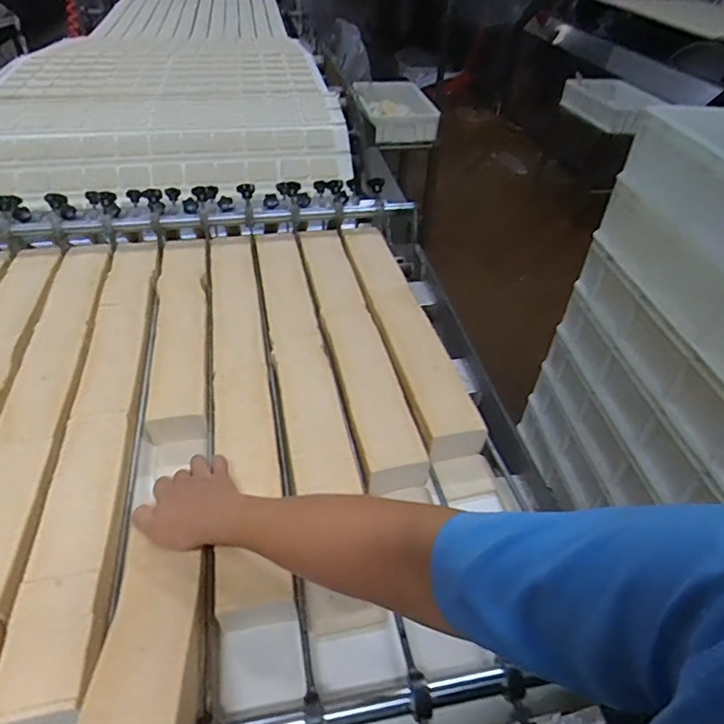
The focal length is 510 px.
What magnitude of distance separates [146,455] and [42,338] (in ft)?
0.875

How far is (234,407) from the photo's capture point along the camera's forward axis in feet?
2.267

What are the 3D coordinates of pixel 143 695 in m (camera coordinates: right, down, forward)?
(-0.174, 0.265, 0.408)

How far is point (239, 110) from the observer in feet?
5.078

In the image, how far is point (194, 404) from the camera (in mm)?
694

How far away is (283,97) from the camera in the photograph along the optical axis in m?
1.615

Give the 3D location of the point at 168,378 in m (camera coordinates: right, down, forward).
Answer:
(-0.276, 0.024, 0.733)

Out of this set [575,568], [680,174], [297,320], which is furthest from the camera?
[680,174]

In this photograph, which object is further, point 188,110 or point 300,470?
point 188,110

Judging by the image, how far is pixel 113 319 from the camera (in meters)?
0.823

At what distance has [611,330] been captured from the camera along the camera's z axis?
3.958 ft

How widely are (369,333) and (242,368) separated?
0.202 m

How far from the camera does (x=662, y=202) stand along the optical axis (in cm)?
101.2

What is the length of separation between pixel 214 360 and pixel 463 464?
0.385 metres

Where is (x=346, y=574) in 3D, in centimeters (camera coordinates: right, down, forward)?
(-1.2, 16.9, 40.7)

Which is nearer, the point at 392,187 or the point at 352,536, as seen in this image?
the point at 352,536

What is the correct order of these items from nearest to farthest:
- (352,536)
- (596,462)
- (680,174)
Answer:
(352,536), (680,174), (596,462)

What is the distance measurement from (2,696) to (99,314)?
0.546m

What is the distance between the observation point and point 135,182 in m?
1.383

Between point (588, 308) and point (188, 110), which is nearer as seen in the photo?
point (588, 308)

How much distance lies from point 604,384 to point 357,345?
74.3 cm

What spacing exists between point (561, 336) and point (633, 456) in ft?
1.304

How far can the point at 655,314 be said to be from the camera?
106.0 cm
